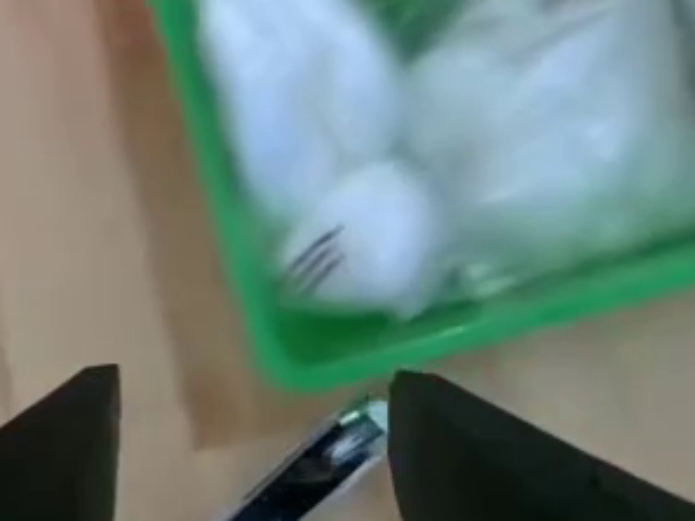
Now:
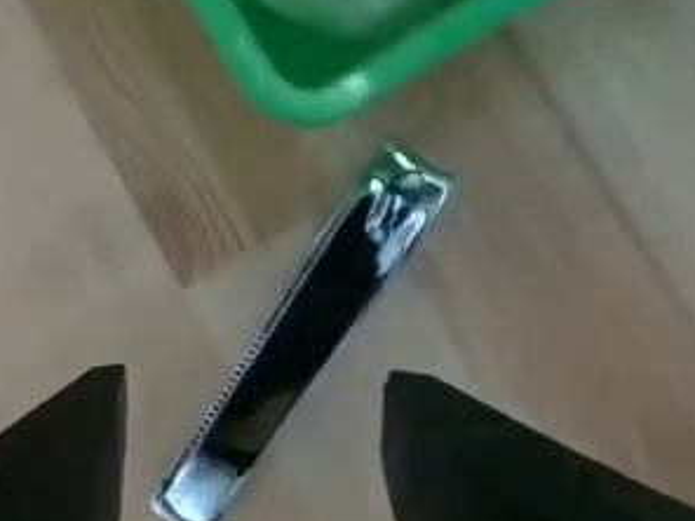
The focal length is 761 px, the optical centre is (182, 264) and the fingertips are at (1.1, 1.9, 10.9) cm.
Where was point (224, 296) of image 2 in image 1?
[223, 466]
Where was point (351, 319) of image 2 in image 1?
[308, 511]
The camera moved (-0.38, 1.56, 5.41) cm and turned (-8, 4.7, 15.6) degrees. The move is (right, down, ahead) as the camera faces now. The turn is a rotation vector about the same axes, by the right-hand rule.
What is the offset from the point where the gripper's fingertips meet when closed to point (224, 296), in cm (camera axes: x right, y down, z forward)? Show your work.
In image 1: (223, 466)
Lens distortion: small
With the camera's turn undone = (223, 466) rotated by (8, -4.7, -15.6) degrees = (198, 347)
Parallax in y = 347 − 296 = 51 px
Pixels from centre = 347 − 264 = 83 px
Depth = (focal length × move down − pixels from centre × move ahead) ÷ parallax = (761 × 1.56 − 83 × 5.41) ÷ 51 = (1187.16 − 449.03) ÷ 51 = 738.13 ÷ 51 = 14.5 cm
Right of the camera = (x − centre x) × depth ÷ focal length = (224 − 182) × 14.5 ÷ 761 = 0.8 cm
Down from the camera = (y − centre y) × depth ÷ focal length = (296 − 264) × 14.5 ÷ 761 = 0.6 cm
Offset = (right, down, depth) − fingertips = (0.8, 0.6, 14.5) − (1.1, 1.9, 10.9) = (-0.3, -1.3, 3.6) cm
Would the fingertips close on that exact spot? no
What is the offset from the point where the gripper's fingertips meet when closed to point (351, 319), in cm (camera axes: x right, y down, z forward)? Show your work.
In image 1: (308, 511)
Lens distortion: small
With the camera's turn undone = (308, 511) rotated by (8, -4.7, -15.6) degrees = (287, 364)
Parallax in x = 287 − 351 = -64 px
Pixels from centre = 287 − 182 = 105 px
Depth = (focal length × move right − pixels from centre × move ahead) ÷ parallax = (761 × (-0.38) − 105 × 5.41) ÷ (-64) = (-289.18 − 568.05) ÷ (-64) = -857.23 ÷ (-64) = 13.4 cm
Right of the camera = (x − centre x) × depth ÷ focal length = (351 − 182) × 13.4 ÷ 761 = 3.0 cm
Down from the camera = (y − centre y) × depth ÷ focal length = (319 − 264) × 13.4 ÷ 761 = 1.0 cm
Offset = (right, down, depth) − fingertips = (3.0, 1.0, 13.4) − (1.1, 1.9, 10.9) = (1.9, -0.9, 2.5) cm
Would the fingertips close on that exact spot? no
